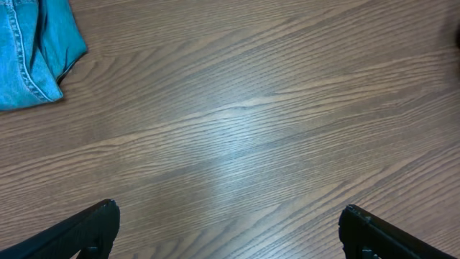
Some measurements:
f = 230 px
Q1. How far should the fingers shift up or down, in the wrist frame, to be in line with the light blue garment at (42, 43)?
A1. up by 0.038 m

Q2. Could you tell me how far to the left or right the light blue garment at (42, 43) is from the fingers?
A2. left by 0.267 m

Q3. The light blue garment at (42, 43): how far in front of the fingers, along the direction the hand points?
A3. 0.276 m

